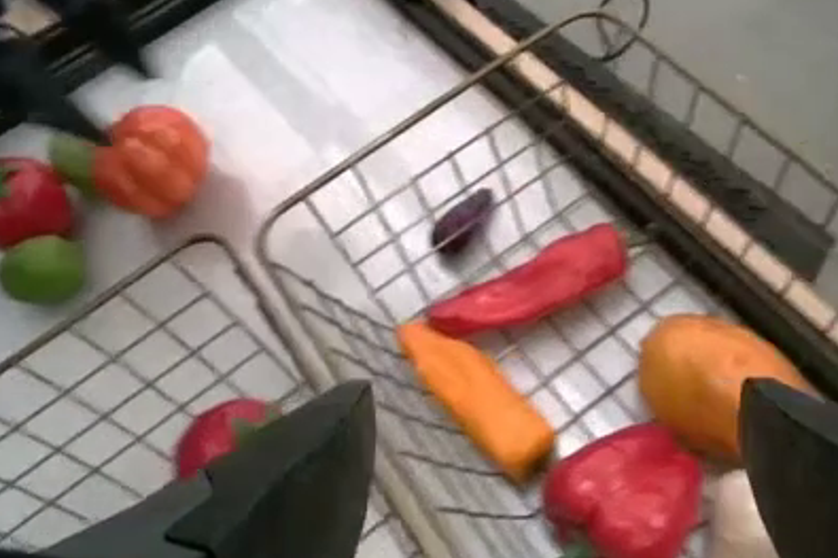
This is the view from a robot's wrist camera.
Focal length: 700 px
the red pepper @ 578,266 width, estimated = 1.3 in
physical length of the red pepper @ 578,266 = 4.6 in
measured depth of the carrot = 14.4 in
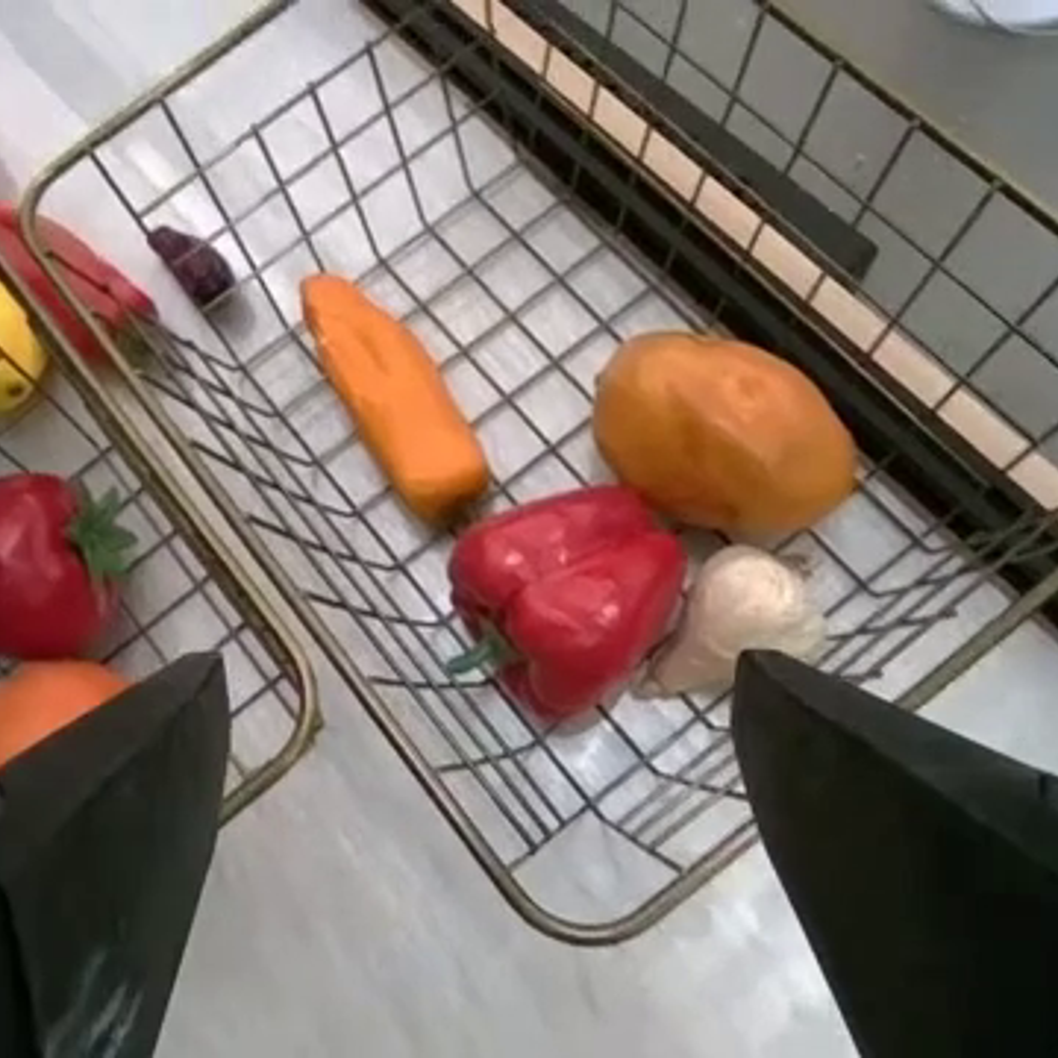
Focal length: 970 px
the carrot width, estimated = 1.5 in
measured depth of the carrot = 14.5 in
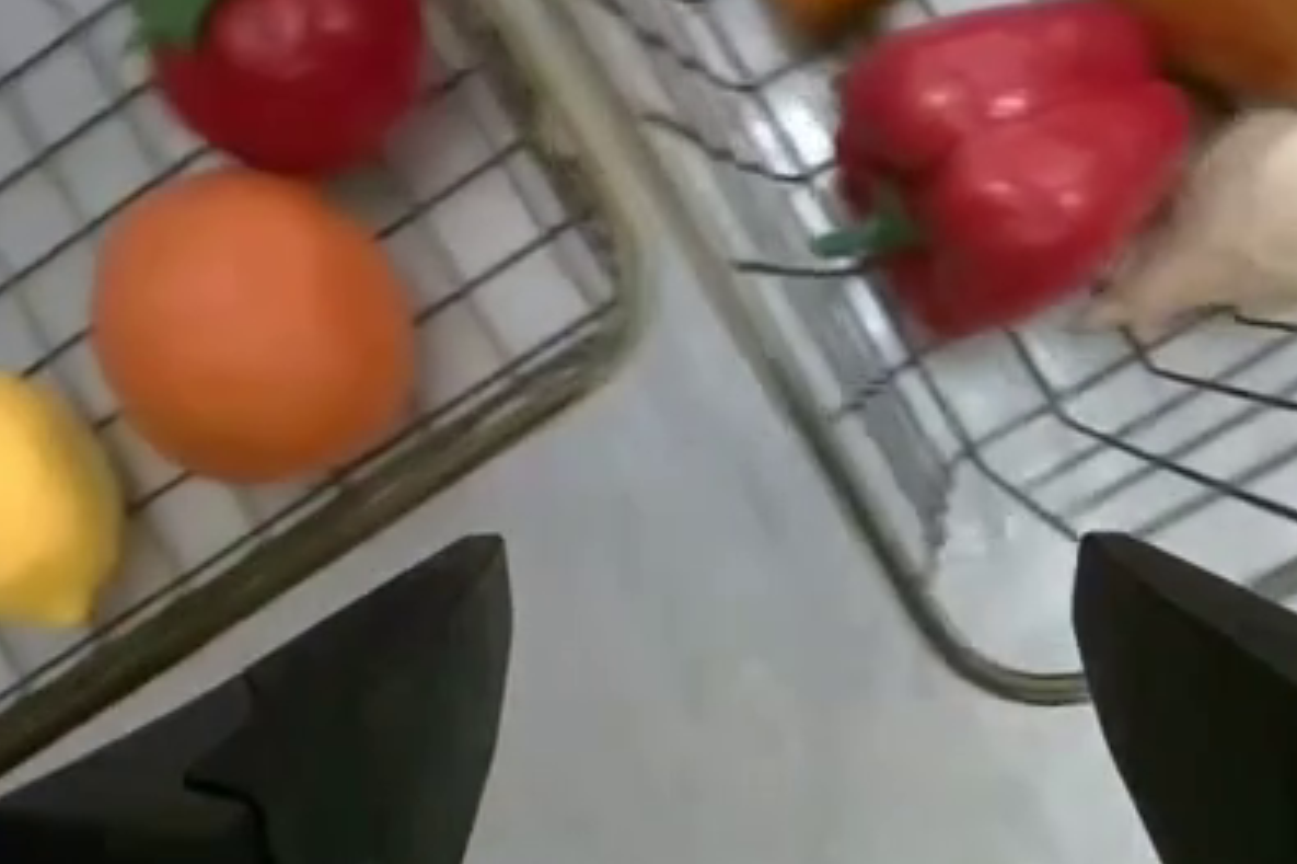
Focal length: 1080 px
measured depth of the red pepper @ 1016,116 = 8.9 in
